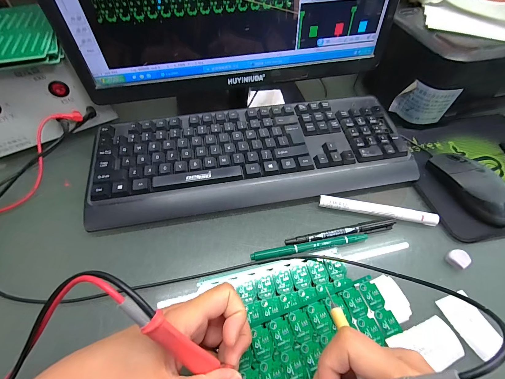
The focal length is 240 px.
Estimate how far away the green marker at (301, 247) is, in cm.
27.7
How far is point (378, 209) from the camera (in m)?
0.298
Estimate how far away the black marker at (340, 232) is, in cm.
28.9
